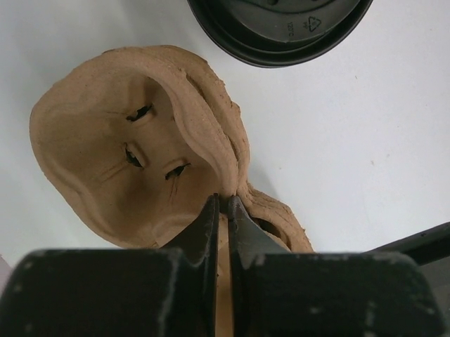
- Determine the left-right offset of the brown pulp cup carrier at (133, 140) from the fingertips. No need to be exact. Answer in a sentence.
- My estimate is 0.06 m to the left.
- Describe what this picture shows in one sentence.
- A dark gripper is at a brown molded-pulp carrier on a white surface, with a round black plastic item near the top edge.
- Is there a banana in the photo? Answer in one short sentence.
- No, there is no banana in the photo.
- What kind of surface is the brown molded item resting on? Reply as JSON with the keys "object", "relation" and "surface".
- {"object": "brown molded item", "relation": "on", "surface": "white surface"}
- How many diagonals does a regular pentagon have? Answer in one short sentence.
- A regular pentagon has five diagonals.
